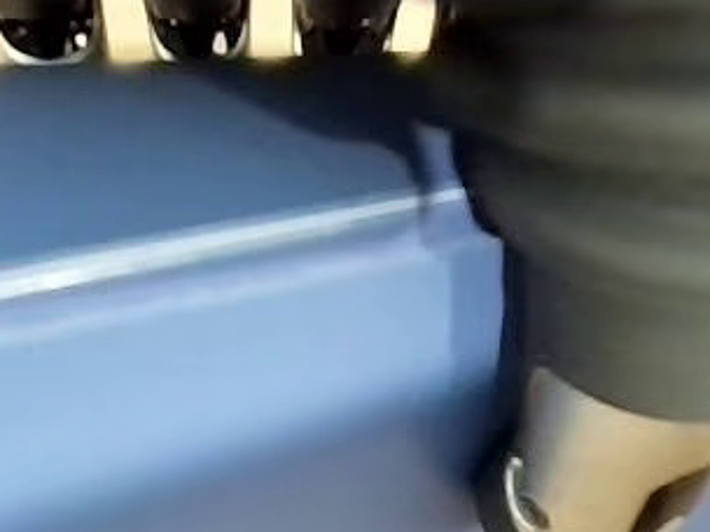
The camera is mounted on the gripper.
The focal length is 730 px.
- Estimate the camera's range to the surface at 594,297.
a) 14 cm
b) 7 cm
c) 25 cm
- b
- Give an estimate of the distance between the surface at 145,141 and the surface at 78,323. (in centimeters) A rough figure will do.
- 2 cm.
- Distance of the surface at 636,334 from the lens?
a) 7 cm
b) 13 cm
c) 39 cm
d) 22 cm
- a
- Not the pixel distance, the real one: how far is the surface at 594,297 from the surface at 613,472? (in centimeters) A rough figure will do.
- 2 cm.
